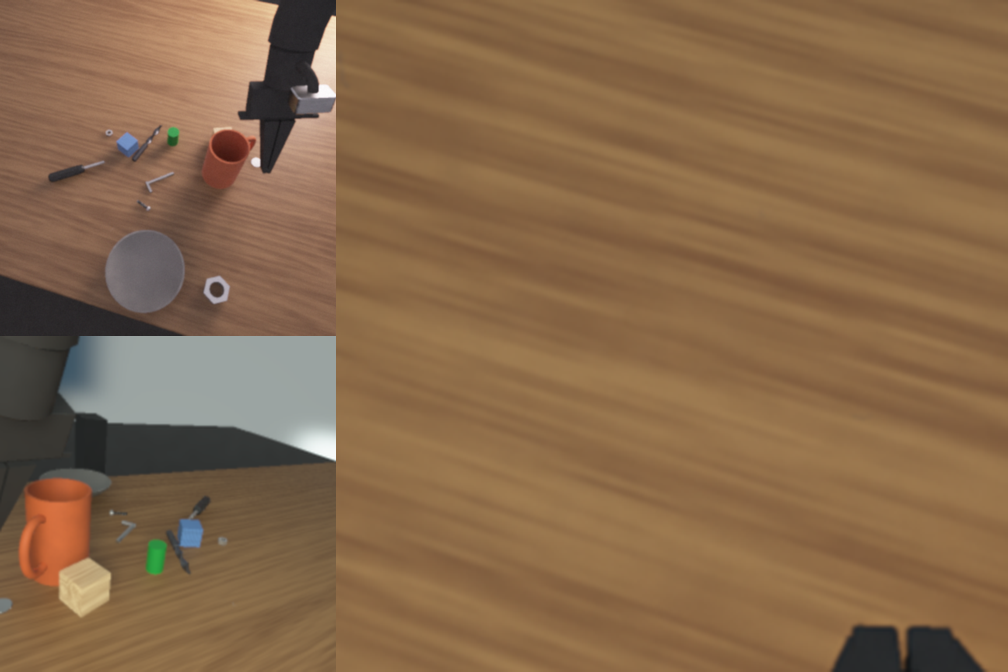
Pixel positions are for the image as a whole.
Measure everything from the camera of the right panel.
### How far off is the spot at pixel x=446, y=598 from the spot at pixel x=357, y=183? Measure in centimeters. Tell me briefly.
distance from the spot at pixel x=357, y=183 to the spot at pixel x=446, y=598 is roughly 9.9 cm

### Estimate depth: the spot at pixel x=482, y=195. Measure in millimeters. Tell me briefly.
From where the picture was taken, the spot at pixel x=482, y=195 is about 268 mm away.

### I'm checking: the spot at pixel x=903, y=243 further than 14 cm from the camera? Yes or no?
Yes.

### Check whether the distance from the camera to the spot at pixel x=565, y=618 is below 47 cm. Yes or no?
Yes.

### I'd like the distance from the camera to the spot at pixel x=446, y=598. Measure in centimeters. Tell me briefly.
From the lens, the spot at pixel x=446, y=598 is about 24.1 cm away.

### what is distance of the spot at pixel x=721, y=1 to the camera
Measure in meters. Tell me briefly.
The distance from the camera to the spot at pixel x=721, y=1 is 0.274 m.

